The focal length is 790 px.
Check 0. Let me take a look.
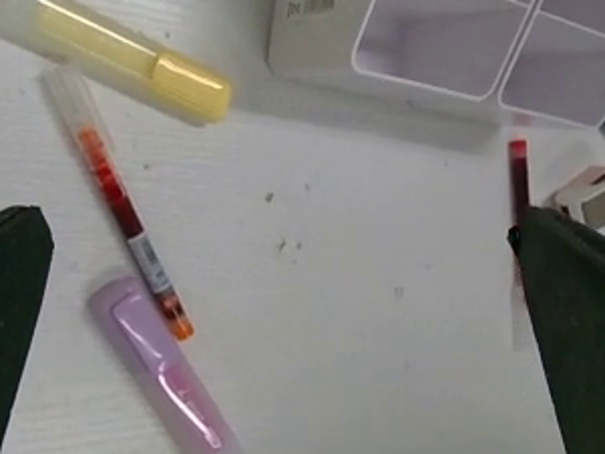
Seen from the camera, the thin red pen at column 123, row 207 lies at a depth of 14.1 in.
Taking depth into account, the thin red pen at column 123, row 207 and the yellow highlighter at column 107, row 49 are 2.8 in apart.
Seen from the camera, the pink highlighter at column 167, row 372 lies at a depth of 14.8 in.
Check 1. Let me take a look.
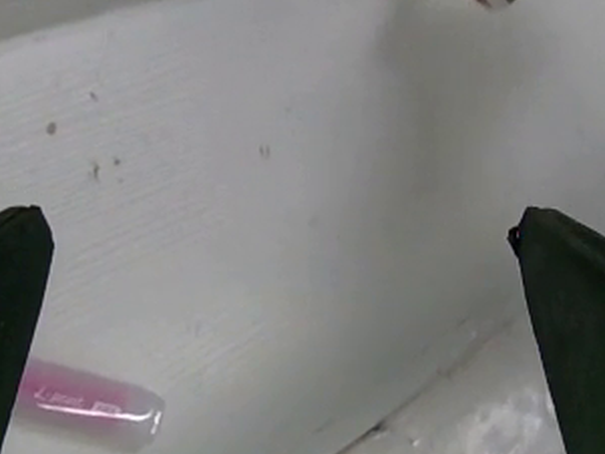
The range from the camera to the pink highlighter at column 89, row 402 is 13.5 in.
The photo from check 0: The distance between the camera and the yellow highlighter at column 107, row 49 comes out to 13.3 in.
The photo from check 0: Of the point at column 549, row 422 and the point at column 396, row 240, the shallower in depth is the point at column 396, row 240.
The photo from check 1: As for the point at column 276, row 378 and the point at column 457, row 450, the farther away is the point at column 457, row 450.
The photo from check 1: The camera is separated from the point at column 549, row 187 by 20.6 in.
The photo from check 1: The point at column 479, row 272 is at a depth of 19.0 in.
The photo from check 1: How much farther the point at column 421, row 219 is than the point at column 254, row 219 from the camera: 2.4 in.
